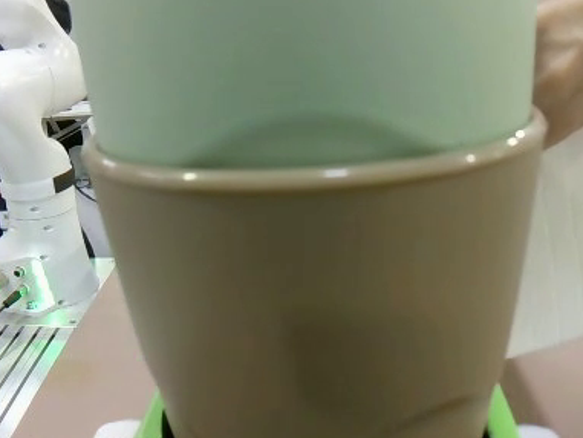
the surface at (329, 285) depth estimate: 6.6 cm
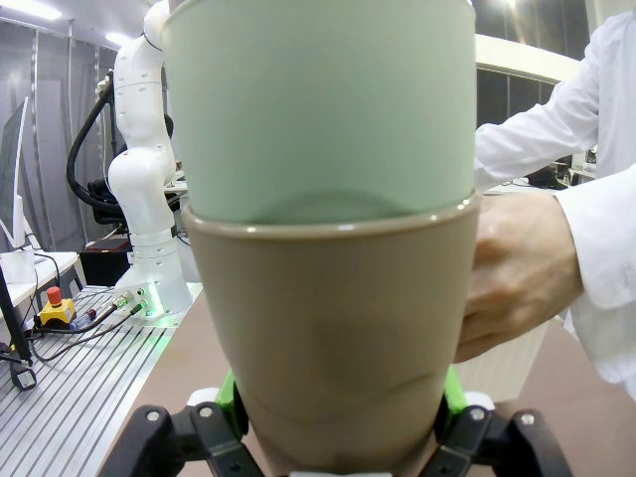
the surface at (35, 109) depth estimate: 268.6 cm
